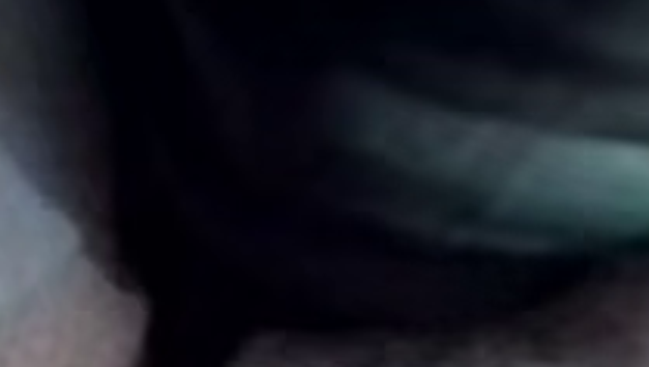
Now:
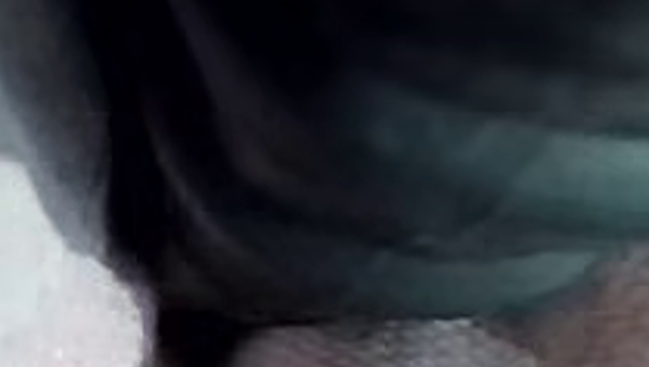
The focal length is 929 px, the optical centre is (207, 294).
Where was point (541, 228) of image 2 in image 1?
moved
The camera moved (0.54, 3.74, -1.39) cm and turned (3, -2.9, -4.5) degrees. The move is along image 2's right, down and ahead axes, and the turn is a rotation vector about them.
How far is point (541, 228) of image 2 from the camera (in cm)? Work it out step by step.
Same point in image 1: it moved, so can't triangulate
Depth ≈ 6.9 cm
